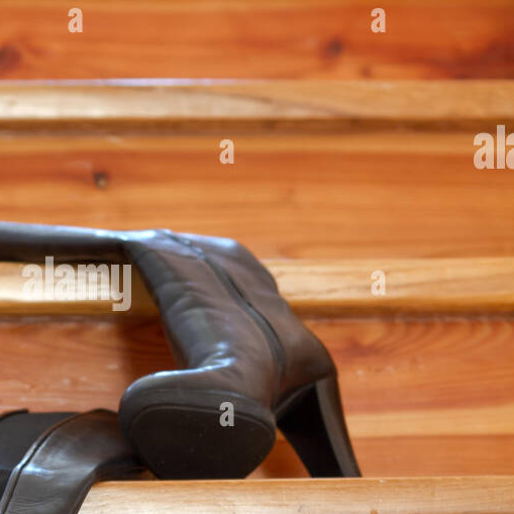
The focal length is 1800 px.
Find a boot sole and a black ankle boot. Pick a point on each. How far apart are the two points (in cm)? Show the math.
Boot sole: pixel (201, 439), depth: about 112.4 cm
Black ankle boot: pixel (198, 328), depth: about 119.9 cm
Gap across the image: about 6.9 cm
Depth gap = 119.9 - 112.4 = 7.5 cm
Straight-line distance = sqrt(gap across the image^2 + depth gap^2) = sqrt(6.9^2 + 7.5^2) = 10.2 cm
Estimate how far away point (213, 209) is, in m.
1.46
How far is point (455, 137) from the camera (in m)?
1.47
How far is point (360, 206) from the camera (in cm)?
145.6
